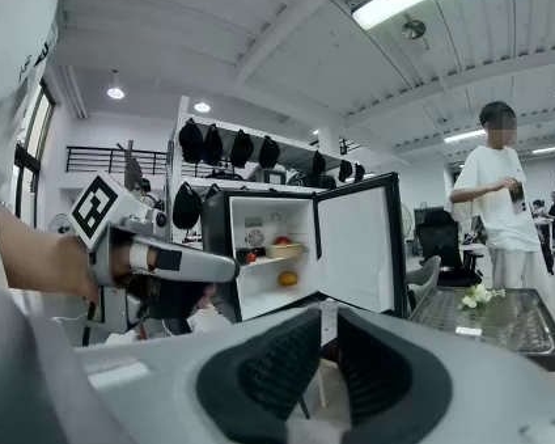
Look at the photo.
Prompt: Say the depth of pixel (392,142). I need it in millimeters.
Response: 3842 millimeters

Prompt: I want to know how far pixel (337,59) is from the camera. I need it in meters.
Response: 1.776 meters

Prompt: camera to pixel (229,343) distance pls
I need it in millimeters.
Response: 66 millimeters

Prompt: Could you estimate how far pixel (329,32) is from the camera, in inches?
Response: 55.3 inches

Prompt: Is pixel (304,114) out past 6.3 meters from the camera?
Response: No

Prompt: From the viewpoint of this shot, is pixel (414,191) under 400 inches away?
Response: Yes

